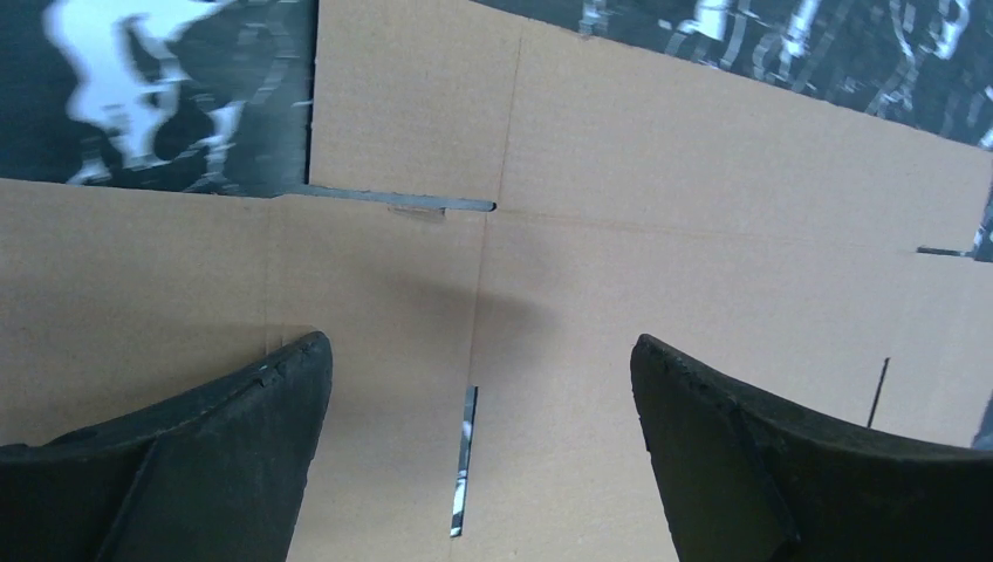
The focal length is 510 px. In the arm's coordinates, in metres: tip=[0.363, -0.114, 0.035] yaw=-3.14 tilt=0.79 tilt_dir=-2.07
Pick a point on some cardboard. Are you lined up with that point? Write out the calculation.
Cardboard: at (718, 213)
Where the gripper would land if lowered vertically: (455, 329)
Error right in the image ≈ 0.116 m
Error up in the image ≈ 0.035 m
Image right, in the arm's axes = (cos(yaw), sin(yaw)) = (cos(-3.14), sin(-3.14)) = (-1.000, -0.002)
Image up, in the arm's axes = (-sin(yaw), cos(yaw)) = (0.002, -1.000)
Move = error right · image right + error up · image up = 0.116 · (-1.000, -0.002) + 0.035 · (0.002, -1.000) = (-0.116, -0.035) m
New position = tip + move = (0.363, -0.114) + (-0.116, -0.035) = (0.247, -0.149) m
Length of the move = √((-0.116)² + (-0.035)²) = 0.121 m
Lined up (within 0.02 m)? 0.121 ≥ 0.02, so no
